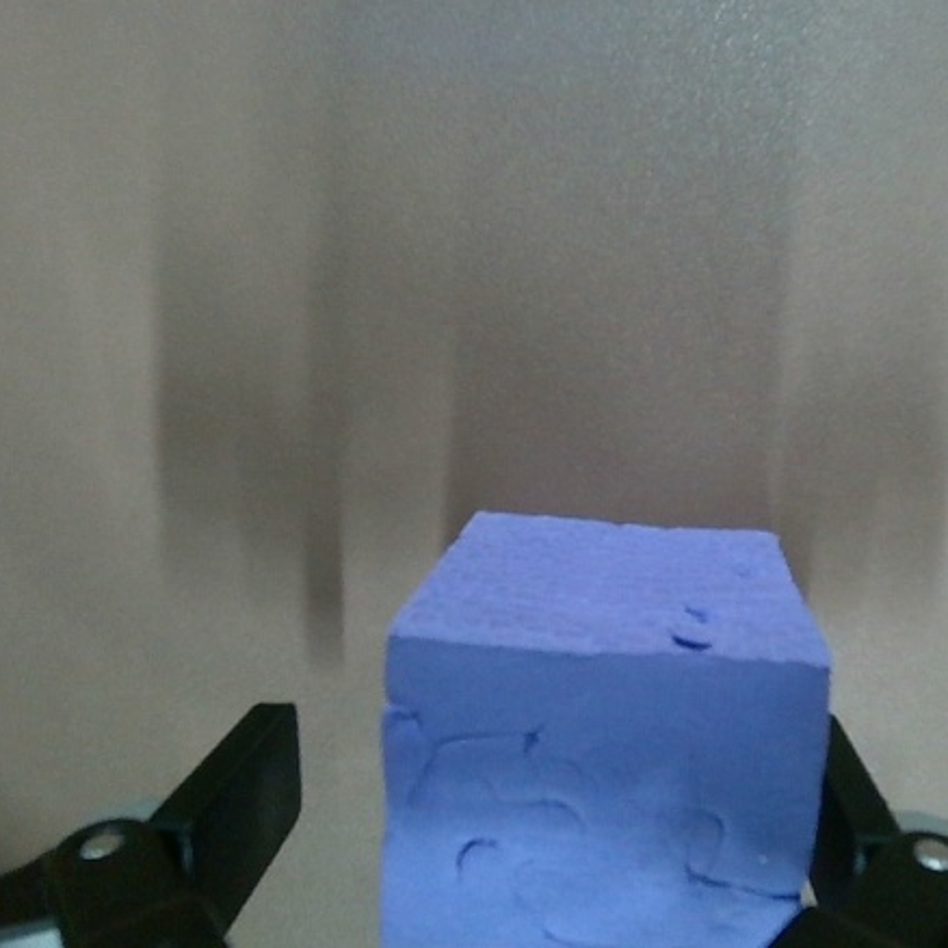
The purple block: left or right of the hand?
(A) left
(B) right

(B) right

